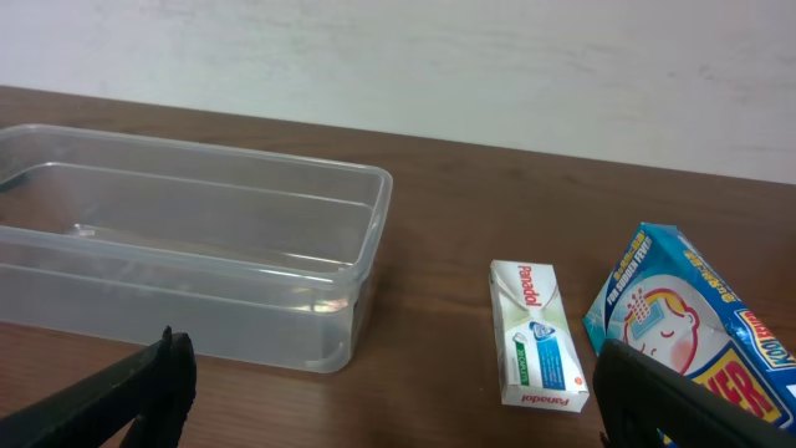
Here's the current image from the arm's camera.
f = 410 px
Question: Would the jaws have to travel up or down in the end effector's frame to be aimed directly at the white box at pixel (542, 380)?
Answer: down

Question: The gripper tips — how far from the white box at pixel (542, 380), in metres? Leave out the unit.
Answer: 0.197

